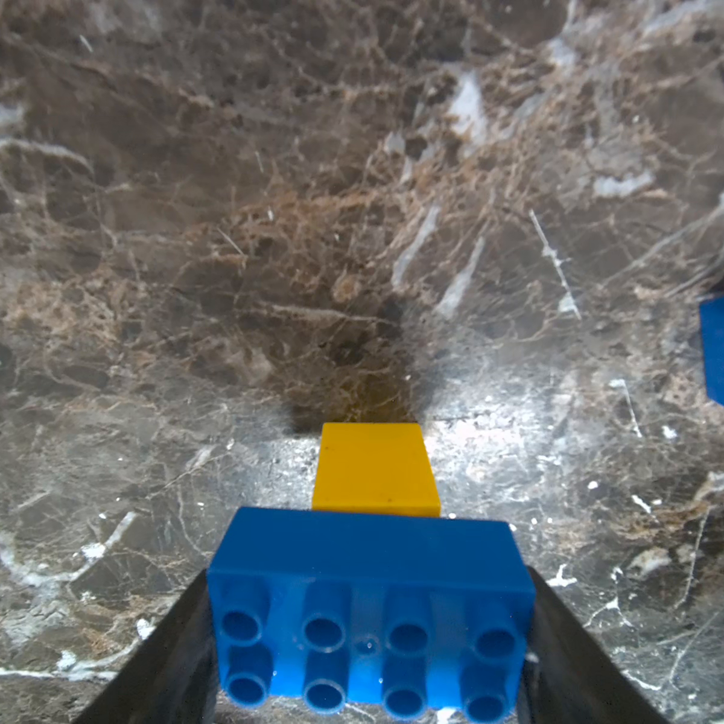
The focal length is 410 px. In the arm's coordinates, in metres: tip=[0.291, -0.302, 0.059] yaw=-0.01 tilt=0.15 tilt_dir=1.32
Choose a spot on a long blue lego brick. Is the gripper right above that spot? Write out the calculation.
Long blue lego brick: at (370, 619)
Where the gripper would land: (365, 592)
Offset right in the picture ≈ 0.001 m
Offset up in the picture ≈ 0.008 m (measured parallel to the ground, though from here the point appears below the landing spot)
Picture right, in the arm's axes = (cos(yaw), sin(yaw)) = (cos(-0.01), sin(-0.01)) = (1.000, -0.010)
Picture up, in the arm's axes = (-sin(yaw), cos(yaw)) = (0.010, 1.000)
Move = offset right * picture right + offset up * picture up = 0.001 * (1.000, -0.010) + 0.008 * (0.010, 1.000) = (0.001, 0.008) m
New position = tip + move = (0.291, -0.302) + (0.001, 0.008) = (0.292, -0.294) m
Length of the move = sqrt(0.001^2 + 0.008^2) = 0.008 m
Lined up (within 0.02 m)? 0.008 < 0.02, so yes
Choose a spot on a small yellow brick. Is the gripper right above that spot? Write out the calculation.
Small yellow brick: at (377, 471)
Where the gripper would land: (365, 592)
Offset right in the picture ≈ 0.005 m
Offset up in the picture ≈ 0.018 m
Picture right, in the arm's axes = (cos(yaw), sin(yaw)) = (cos(-0.01), sin(-0.01)) = (1.000, -0.010)
Picture up, in the arm's axes = (-sin(yaw), cos(yaw)) = (0.010, 1.000)
Move = offset right * picture right + offset up * picture up = 0.005 * (1.000, -0.010) + 0.018 * (0.010, 1.000) = (0.005, 0.018) m
New position = tip + move = (0.291, -0.302) + (0.005, 0.018) = (0.296, -0.284) m
Length of the move = sqrt(0.005^2 + 0.018^2) = 0.019 m
Lined up (within 0.02 m)? 0.019 < 0.02, so yes
